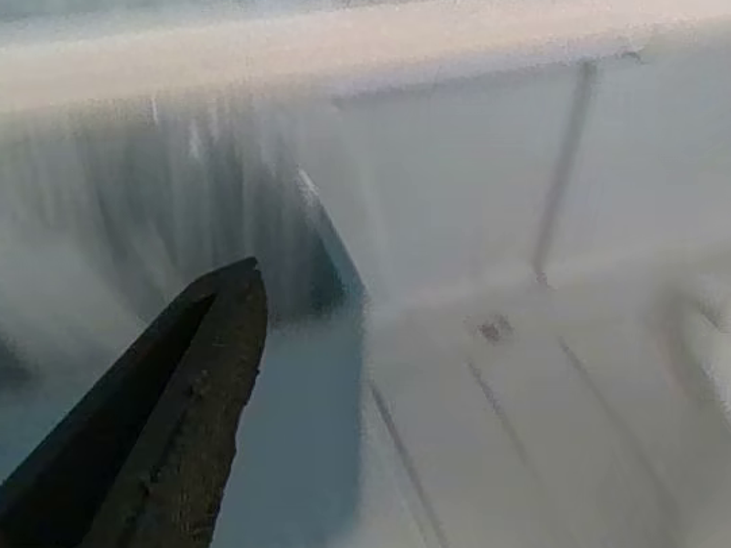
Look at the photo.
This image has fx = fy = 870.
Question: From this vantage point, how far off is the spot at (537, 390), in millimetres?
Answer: Relative to the camera, the spot at (537, 390) sits at a depth of 257 millimetres.

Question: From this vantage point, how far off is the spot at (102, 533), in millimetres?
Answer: Relative to the camera, the spot at (102, 533) sits at a depth of 77 millimetres.

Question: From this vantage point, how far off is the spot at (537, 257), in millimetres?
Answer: Relative to the camera, the spot at (537, 257) sits at a depth of 293 millimetres.

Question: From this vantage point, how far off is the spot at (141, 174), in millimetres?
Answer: Relative to the camera, the spot at (141, 174) sits at a depth of 200 millimetres.

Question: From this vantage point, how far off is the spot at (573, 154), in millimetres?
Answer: Relative to the camera, the spot at (573, 154) sits at a depth of 276 millimetres.

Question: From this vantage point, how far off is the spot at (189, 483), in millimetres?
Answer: Relative to the camera, the spot at (189, 483) sits at a depth of 92 millimetres.

